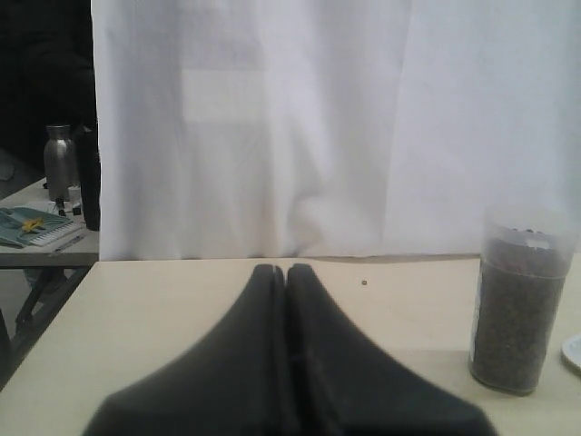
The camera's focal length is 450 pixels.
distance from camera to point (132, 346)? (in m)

0.511 metres

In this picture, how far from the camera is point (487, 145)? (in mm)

691 millimetres

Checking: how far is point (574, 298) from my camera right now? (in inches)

24.4 inches

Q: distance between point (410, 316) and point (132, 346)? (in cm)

34.0 centimetres

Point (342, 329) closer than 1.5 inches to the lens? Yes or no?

No

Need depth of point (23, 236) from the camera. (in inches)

33.2 inches

